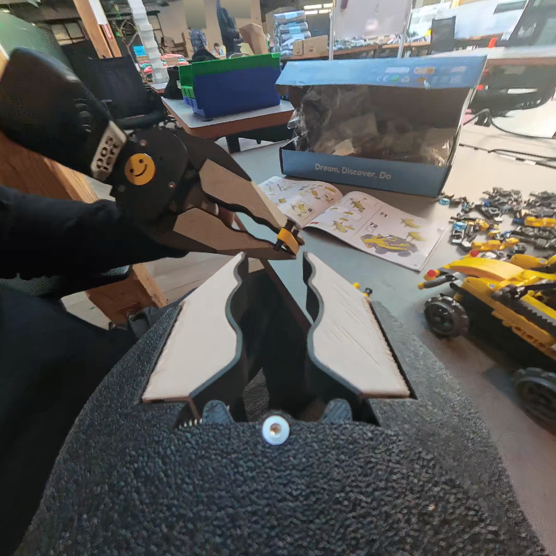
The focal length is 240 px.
What is the depth value of pixel column 398, row 230?
A: 14.0 inches
B: 7.5 inches
C: 26.4 inches
D: 49.7 inches
Answer: A: 14.0 inches
Is pixel column 155, row 184 nearer than 3.4 inches to the camera or not?
A: No
B: Yes
Answer: A: No
Find the depth of pixel column 339, row 220.
A: 14.5 inches
B: 3.3 inches
C: 6.9 inches
D: 30.3 inches
Answer: A: 14.5 inches
